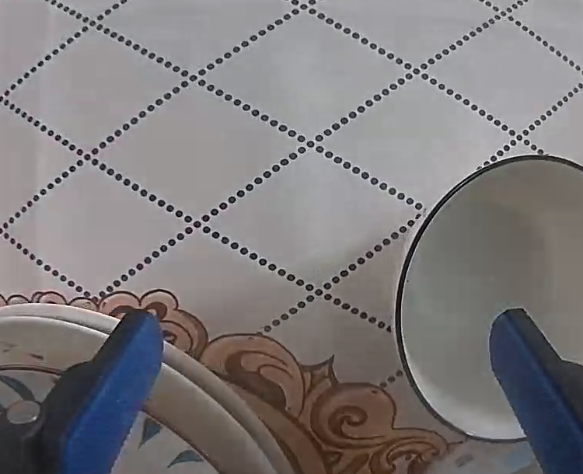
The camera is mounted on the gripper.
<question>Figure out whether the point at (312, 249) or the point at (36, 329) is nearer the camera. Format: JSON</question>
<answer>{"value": "point at (36, 329)"}</answer>
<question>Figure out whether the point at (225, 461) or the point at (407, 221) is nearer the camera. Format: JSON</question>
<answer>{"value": "point at (225, 461)"}</answer>
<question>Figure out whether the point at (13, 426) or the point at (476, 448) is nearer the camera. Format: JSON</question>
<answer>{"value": "point at (13, 426)"}</answer>
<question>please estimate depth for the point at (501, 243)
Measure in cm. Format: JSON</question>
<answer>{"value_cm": 19.8}</answer>
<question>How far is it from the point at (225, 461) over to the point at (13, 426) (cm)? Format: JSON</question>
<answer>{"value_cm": 10.7}</answer>
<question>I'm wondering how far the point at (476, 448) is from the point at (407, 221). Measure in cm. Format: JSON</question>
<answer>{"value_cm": 11.1}</answer>
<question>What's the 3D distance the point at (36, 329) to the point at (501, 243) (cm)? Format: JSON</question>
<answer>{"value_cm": 19.8}</answer>
